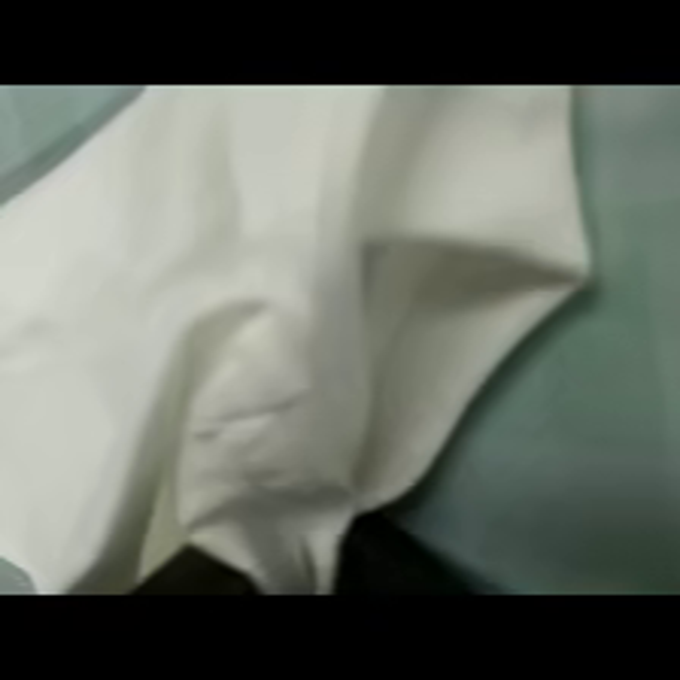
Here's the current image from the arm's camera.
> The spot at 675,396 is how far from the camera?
105 millimeters
